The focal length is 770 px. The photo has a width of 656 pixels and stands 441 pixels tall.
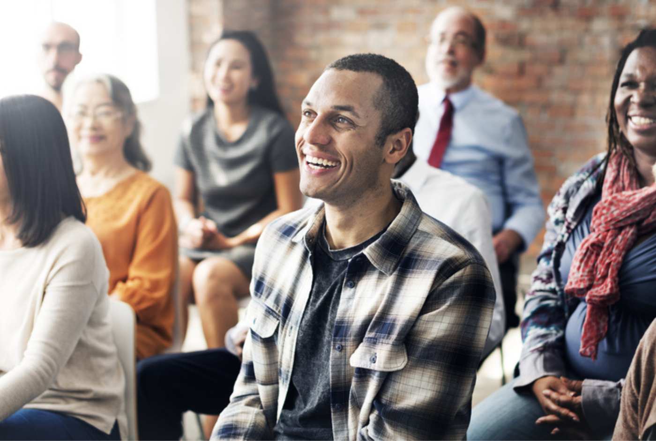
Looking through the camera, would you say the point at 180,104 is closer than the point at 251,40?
No

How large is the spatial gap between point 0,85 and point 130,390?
131 cm

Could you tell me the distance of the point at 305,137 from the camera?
1469mm

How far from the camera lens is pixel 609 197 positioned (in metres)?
1.74

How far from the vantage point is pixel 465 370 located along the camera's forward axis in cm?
137

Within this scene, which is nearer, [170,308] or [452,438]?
[452,438]

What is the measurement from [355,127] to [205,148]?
70.1 inches

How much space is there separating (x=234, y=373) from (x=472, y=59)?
175cm

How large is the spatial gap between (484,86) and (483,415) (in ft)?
10.4

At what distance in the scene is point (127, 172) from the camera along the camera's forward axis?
2.45 meters

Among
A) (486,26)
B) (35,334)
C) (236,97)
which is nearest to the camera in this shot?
(35,334)

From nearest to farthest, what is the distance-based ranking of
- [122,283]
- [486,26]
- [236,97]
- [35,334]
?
[35,334]
[122,283]
[236,97]
[486,26]

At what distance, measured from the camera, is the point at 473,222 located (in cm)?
202

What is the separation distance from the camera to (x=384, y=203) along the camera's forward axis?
1.52 metres

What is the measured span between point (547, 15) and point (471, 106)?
174 cm

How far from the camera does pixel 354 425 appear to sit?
140 centimetres

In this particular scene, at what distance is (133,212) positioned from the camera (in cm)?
233

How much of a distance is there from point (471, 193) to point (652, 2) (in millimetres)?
2903

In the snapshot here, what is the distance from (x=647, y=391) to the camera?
1396mm

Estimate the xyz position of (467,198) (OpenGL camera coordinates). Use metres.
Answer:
(0.37, 0.06, -2.04)

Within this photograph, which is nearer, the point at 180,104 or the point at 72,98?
the point at 72,98

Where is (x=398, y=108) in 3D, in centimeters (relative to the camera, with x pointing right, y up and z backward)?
(14, 21, -148)

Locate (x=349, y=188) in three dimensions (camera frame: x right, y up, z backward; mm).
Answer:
(41, 60, -1465)
